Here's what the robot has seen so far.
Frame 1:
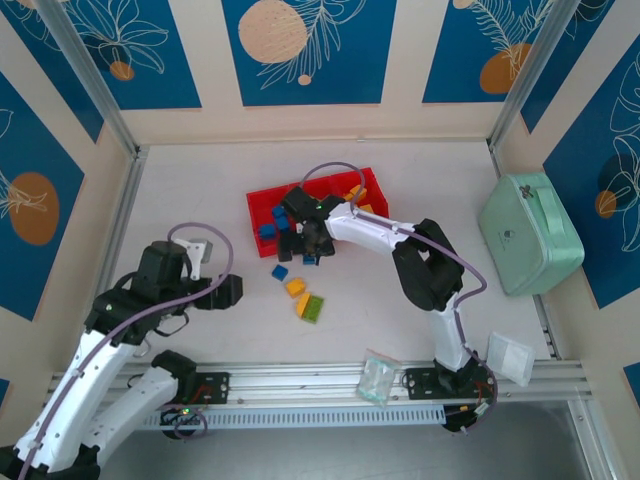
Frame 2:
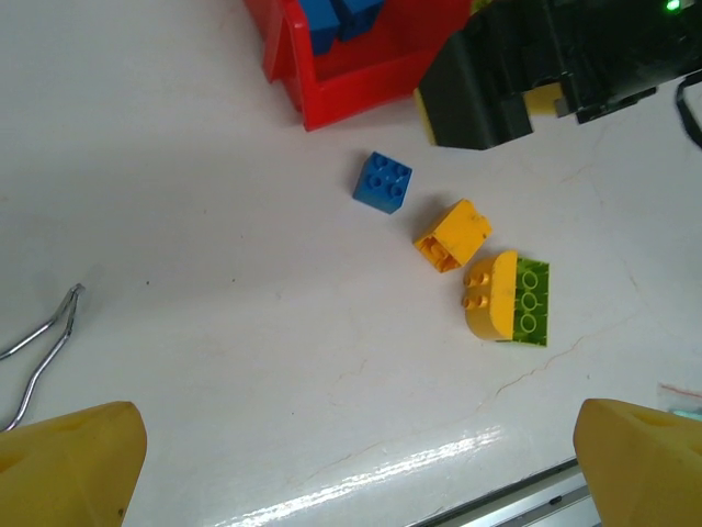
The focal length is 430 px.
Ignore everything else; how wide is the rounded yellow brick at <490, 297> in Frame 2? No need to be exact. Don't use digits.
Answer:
Three centimetres.
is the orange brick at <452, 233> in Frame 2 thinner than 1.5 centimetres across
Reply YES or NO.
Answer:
NO.
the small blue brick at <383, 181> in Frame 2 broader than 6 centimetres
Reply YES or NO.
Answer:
NO.
